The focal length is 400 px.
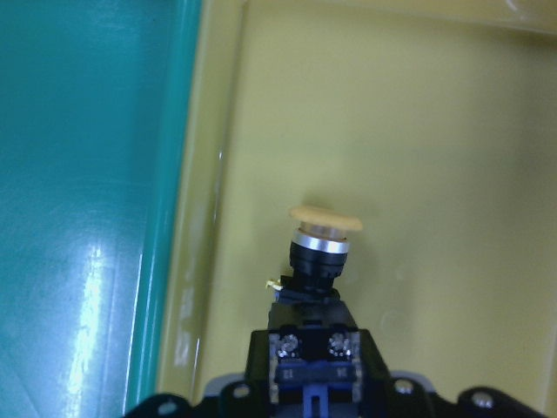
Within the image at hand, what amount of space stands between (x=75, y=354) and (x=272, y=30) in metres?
0.21

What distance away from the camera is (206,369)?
0.742ft

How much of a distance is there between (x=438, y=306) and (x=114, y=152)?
0.20 metres

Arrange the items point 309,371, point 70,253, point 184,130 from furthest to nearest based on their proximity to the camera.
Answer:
point 70,253 > point 184,130 > point 309,371

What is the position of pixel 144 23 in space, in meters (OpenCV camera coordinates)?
(-0.073, -0.100, 0.217)

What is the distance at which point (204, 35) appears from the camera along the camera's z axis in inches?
7.68

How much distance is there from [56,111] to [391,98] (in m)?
0.18

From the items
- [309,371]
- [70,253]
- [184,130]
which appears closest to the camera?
[309,371]

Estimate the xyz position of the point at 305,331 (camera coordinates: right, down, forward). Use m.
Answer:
(0.009, 0.043, 0.143)

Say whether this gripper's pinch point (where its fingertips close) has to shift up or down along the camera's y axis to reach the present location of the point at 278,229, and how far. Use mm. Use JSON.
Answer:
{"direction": "up", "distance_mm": 46}

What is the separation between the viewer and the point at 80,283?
221 millimetres

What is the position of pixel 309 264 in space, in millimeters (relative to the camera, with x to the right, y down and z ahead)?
(14, 27, 197)

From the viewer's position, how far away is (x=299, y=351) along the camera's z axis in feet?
0.45

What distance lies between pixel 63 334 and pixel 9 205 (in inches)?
3.02

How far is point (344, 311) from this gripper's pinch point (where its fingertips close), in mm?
22

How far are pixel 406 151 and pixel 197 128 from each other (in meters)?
0.11

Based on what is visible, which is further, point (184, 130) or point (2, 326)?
point (2, 326)

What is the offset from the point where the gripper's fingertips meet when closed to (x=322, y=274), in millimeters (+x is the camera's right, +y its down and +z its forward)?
(9, -26, 36)

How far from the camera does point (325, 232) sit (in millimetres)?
196

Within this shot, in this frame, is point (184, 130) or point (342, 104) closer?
point (184, 130)

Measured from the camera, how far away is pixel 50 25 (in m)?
0.22

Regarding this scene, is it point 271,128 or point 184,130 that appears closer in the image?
point 184,130

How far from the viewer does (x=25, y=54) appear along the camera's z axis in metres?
0.22

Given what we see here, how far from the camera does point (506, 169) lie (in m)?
0.23

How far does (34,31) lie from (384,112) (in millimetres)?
195

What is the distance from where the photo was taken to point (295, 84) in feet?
0.73

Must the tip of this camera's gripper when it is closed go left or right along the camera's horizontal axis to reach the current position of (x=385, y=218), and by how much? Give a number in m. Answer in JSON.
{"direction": "right", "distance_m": 0.047}
